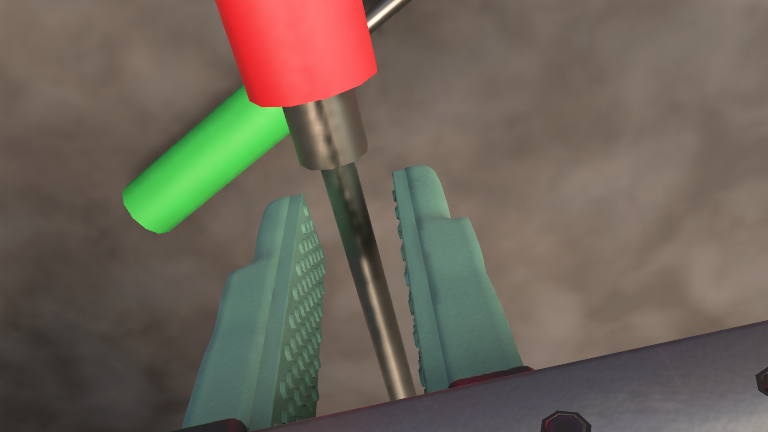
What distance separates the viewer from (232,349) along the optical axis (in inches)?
3.94

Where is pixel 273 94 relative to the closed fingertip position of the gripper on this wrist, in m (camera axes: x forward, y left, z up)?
(-0.038, 0.014, 0.023)

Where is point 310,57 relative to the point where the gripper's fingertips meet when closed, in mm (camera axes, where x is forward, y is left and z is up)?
(-42, 7, 29)

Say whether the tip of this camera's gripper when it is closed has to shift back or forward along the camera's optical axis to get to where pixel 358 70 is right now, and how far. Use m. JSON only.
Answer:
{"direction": "back", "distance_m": 0.037}

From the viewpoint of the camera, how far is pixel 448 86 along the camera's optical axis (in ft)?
0.884

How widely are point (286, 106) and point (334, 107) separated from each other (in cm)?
1.1

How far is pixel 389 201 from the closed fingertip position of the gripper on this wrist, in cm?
14.5

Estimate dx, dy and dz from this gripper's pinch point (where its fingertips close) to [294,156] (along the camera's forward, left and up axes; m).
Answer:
(0.130, 0.035, 0.028)

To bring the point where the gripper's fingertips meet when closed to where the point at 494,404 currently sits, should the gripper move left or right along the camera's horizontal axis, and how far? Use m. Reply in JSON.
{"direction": "right", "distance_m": 0.018}

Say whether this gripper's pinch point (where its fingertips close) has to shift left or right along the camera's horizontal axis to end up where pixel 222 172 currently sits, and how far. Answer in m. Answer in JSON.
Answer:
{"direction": "left", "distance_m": 0.062}

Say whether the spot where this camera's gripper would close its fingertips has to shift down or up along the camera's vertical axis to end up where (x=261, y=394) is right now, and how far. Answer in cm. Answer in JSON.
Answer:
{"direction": "down", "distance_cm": 2.7}

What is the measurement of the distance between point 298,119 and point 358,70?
1.7 cm

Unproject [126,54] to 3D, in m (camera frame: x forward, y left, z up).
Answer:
(0.255, 0.110, 0.069)

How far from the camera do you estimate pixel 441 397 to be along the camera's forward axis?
6.4 centimetres

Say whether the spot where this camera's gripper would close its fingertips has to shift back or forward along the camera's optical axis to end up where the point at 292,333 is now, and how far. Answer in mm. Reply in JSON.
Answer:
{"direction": "back", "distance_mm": 45}

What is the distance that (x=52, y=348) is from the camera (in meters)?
0.330

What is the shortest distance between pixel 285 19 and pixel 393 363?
9.4 centimetres

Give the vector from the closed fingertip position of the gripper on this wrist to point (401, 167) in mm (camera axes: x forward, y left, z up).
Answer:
(135, -15, 23)

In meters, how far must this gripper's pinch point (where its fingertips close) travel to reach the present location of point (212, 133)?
0.121

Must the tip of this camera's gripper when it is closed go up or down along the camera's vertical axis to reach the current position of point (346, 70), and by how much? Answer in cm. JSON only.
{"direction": "up", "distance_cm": 2.8}
